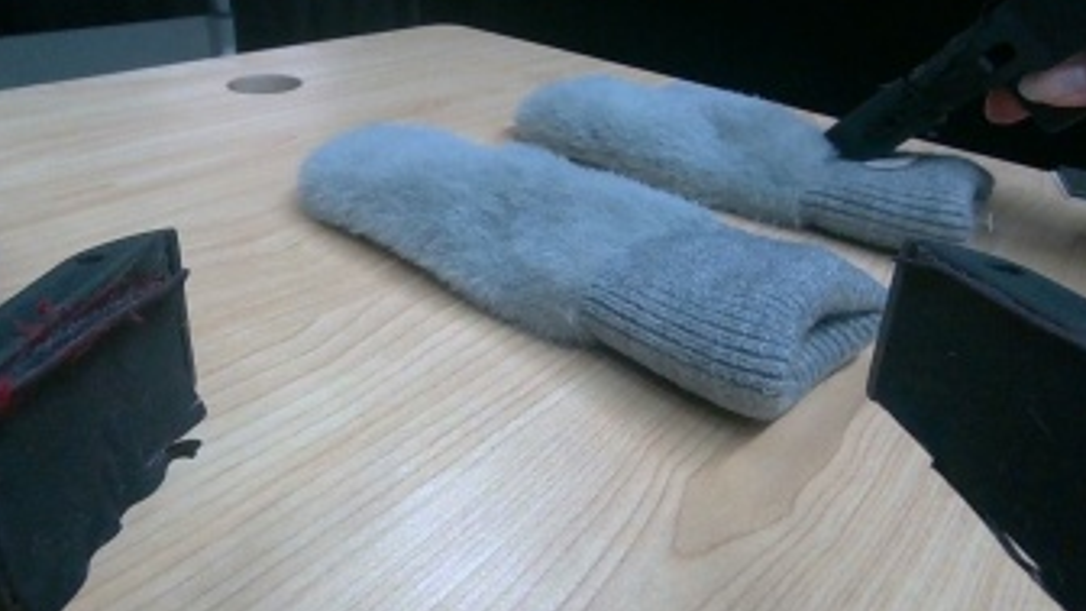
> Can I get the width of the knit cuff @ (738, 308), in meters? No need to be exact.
0.07 meters
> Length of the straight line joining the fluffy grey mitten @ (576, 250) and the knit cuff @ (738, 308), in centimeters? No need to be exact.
6 centimeters
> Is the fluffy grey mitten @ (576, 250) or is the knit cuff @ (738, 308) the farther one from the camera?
the fluffy grey mitten
